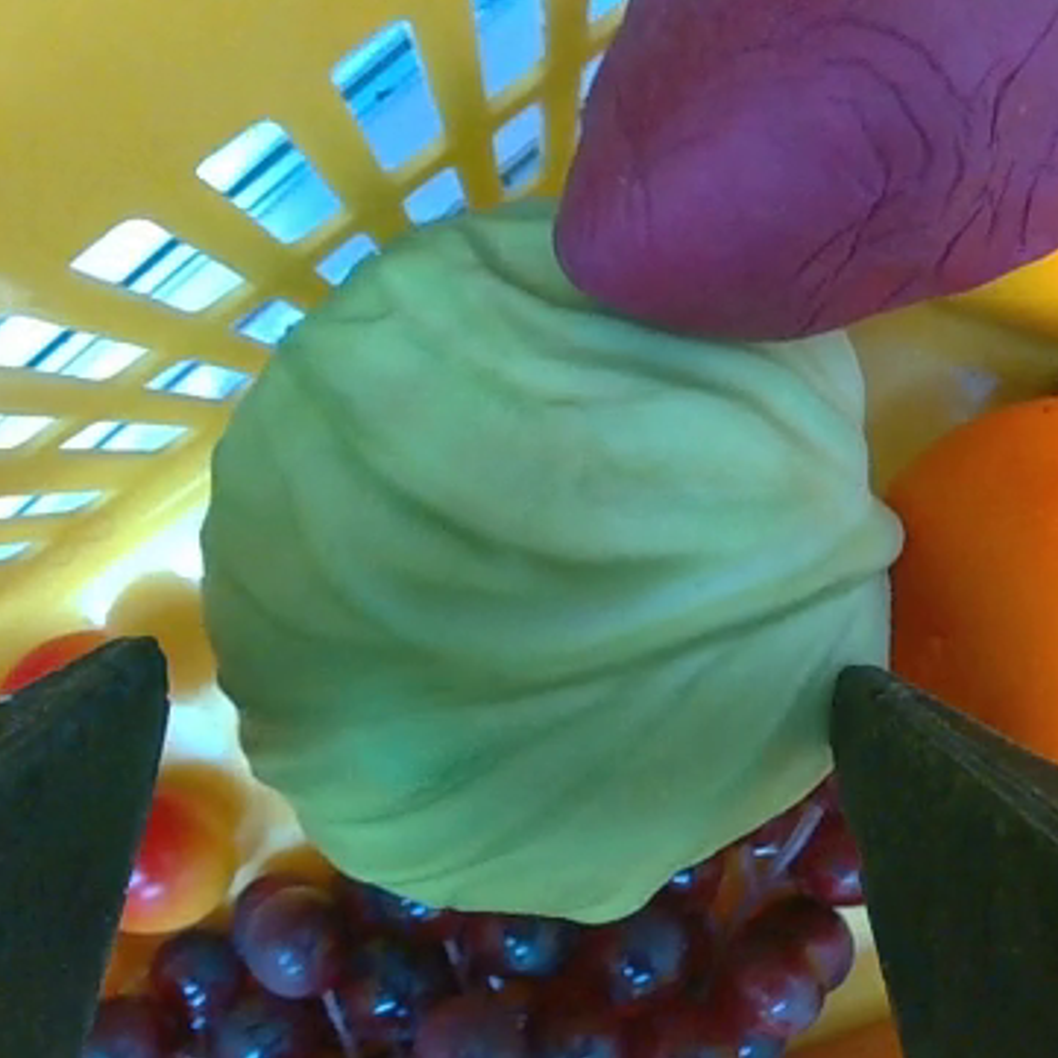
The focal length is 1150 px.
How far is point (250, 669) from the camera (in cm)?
13.6
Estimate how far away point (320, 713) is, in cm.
13.1
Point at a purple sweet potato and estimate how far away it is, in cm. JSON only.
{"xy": [912, 48], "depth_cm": 10.0}
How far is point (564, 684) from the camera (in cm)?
12.4
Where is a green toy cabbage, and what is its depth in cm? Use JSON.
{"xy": [549, 558], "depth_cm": 12.2}
